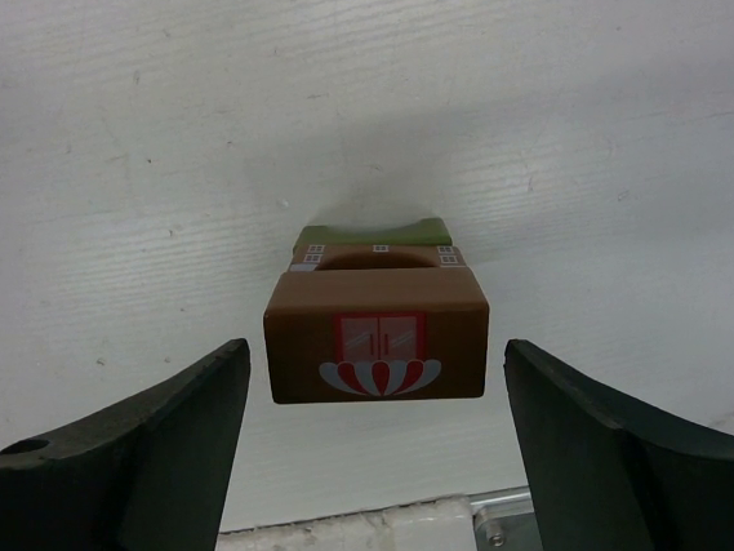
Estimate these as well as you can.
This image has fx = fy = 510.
Question: Is distance camera to pixel x=488, y=203 smaller than 41 cm? Return JSON.
Answer: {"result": true}

Question: How far is pixel x=99, y=187 from where the picture was taken? Measure in centimeters. Return JSON.
Answer: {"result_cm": 21.1}

Question: i need the depth for pixel x=628, y=430
Measure in centimeters. Return JSON.
Answer: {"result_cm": 7.9}

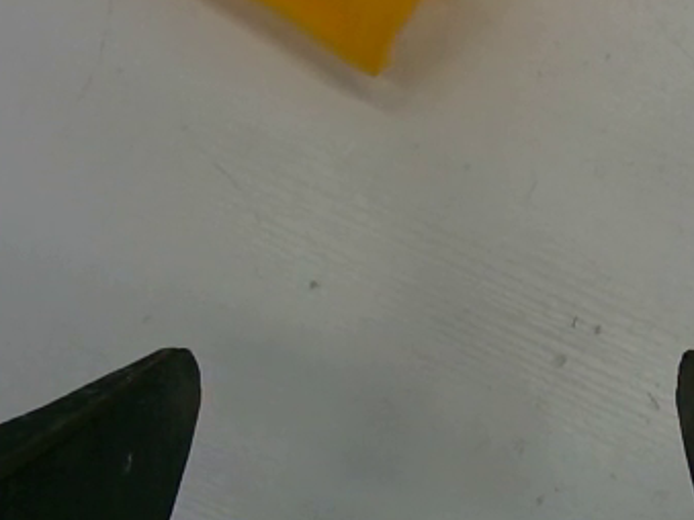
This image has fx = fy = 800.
Question: Is distance camera to pixel x=33, y=447 smaller than 20 cm? Return JSON.
Answer: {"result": true}

Question: How far is pixel x=125, y=324 from where the picture was taken? Measure in centimeters. Return JSON.
Answer: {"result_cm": 27.5}

Question: i need the depth for pixel x=414, y=99
Measure in centimeters. Return JSON.
Answer: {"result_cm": 27.6}

